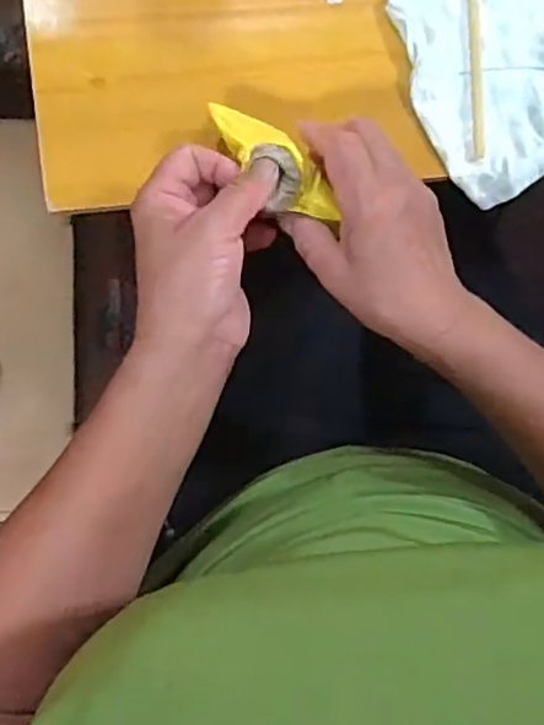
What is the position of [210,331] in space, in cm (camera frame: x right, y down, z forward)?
(-2.8, -1.6, 34.1)

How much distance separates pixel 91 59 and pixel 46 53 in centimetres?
2.4

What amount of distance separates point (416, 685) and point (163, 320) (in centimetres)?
18.9

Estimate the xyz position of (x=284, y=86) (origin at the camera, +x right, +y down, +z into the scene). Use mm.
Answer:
(8, -172, 415)

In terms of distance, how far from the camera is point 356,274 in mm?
349

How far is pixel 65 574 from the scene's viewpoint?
1.101 ft

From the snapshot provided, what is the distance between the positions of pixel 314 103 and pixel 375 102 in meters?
0.04

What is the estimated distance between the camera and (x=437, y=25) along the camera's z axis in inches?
15.79

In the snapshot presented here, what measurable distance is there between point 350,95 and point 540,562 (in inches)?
11.49

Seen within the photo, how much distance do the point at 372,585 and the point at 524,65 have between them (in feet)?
1.06

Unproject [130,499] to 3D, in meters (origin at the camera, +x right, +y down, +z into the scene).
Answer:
(-0.065, 0.064, 0.347)

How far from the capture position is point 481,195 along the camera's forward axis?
0.42 metres

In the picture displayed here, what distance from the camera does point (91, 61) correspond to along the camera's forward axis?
1.321ft

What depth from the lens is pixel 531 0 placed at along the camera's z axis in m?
0.40

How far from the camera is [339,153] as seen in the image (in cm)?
34.7

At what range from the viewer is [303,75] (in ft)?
1.36

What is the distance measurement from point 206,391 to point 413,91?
0.22m

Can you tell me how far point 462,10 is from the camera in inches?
15.80
